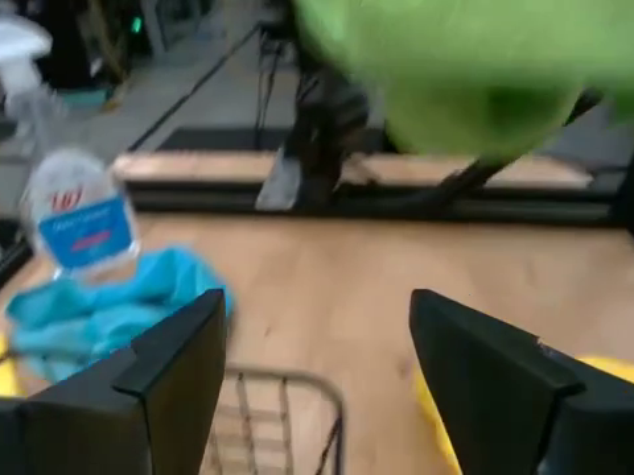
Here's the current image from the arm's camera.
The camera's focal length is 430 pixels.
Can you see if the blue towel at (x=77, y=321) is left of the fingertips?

yes

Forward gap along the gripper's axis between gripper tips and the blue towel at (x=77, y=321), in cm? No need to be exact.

roughly 27 centimeters

